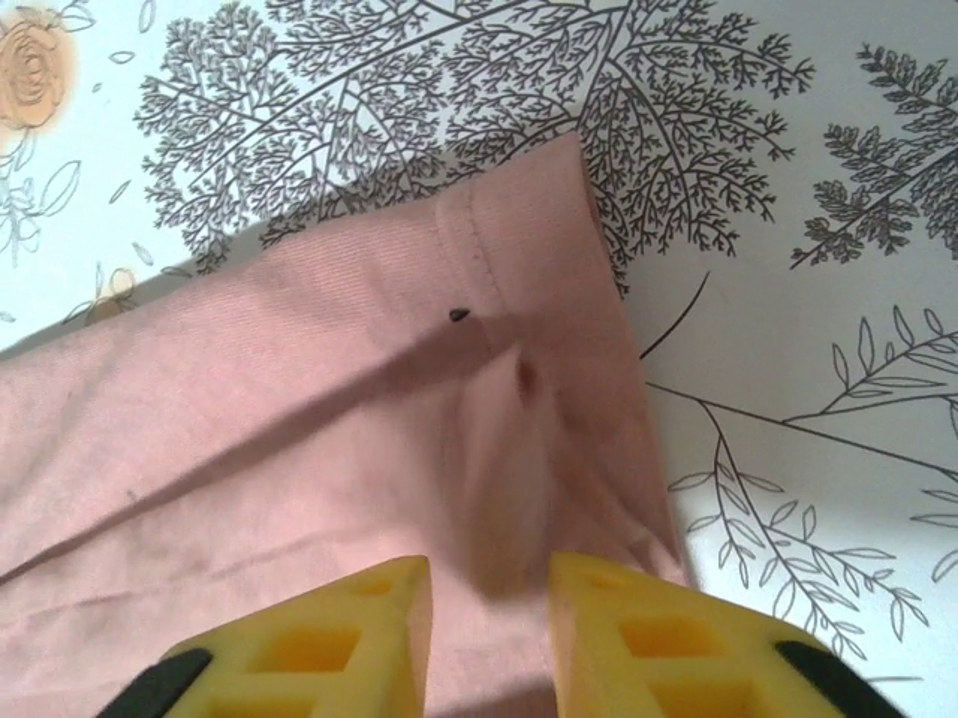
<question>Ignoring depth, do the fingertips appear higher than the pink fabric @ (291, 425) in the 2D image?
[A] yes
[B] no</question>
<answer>B</answer>
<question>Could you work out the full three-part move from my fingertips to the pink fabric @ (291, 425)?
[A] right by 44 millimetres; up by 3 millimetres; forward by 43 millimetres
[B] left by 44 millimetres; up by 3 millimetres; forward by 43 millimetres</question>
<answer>B</answer>
